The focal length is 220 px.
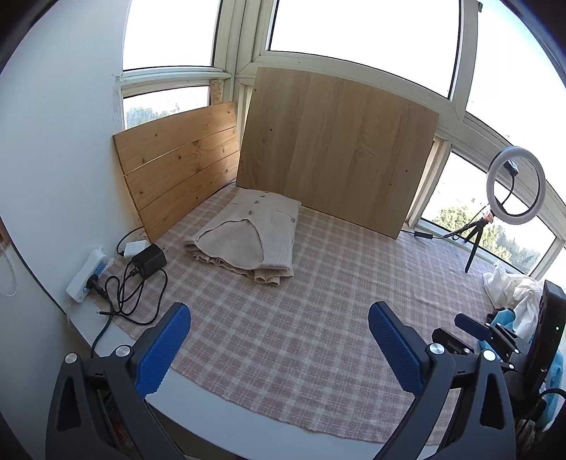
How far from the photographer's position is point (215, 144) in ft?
1.963

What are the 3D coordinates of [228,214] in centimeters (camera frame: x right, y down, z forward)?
(-12.4, -5.9, 51.4)

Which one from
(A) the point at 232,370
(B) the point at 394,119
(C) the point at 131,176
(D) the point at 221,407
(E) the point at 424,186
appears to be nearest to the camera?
(D) the point at 221,407

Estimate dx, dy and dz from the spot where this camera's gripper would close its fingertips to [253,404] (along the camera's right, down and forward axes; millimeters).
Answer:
(-39, 207, 119)

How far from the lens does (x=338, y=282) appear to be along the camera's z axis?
45.0 cm

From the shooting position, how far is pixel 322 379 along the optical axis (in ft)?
0.951

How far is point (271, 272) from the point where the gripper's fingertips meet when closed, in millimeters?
300

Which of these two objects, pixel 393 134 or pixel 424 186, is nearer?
pixel 393 134

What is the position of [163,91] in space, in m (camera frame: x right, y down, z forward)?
(-0.295, -0.375, 0.398)

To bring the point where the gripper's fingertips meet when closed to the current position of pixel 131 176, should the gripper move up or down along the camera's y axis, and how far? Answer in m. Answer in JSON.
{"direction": "up", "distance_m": 0.164}

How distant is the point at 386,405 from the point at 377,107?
2.133 feet

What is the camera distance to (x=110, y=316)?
299 millimetres

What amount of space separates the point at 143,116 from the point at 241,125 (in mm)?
378

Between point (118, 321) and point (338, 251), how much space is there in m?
0.510

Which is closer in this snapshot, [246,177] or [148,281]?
[148,281]

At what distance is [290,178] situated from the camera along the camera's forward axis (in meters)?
0.626

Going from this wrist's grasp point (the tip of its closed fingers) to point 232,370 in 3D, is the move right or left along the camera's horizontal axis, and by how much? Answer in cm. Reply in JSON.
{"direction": "left", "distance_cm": 7.3}

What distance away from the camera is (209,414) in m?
0.225

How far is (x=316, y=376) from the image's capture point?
0.294m

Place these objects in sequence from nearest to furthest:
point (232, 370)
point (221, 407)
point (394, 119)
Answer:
point (221, 407), point (232, 370), point (394, 119)

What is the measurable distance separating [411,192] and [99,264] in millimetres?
789

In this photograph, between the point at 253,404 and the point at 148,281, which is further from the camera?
the point at 148,281

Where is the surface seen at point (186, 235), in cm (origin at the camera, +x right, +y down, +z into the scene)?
(-22.9, -0.9, 49.7)

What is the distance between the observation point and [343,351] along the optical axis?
1.083ft

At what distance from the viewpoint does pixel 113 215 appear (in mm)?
375

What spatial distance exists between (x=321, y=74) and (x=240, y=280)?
21.34 inches

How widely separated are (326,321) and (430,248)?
474mm
